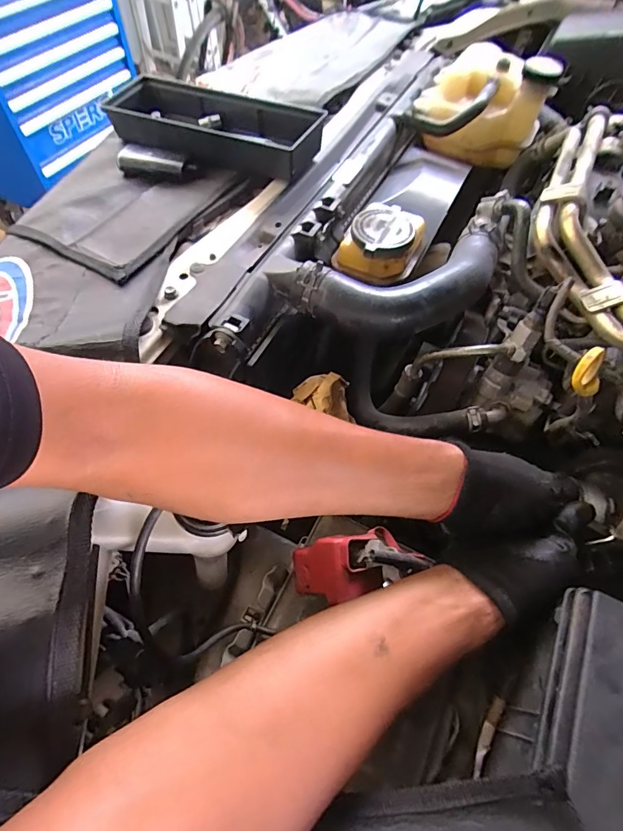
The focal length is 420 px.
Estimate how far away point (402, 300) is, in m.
0.404
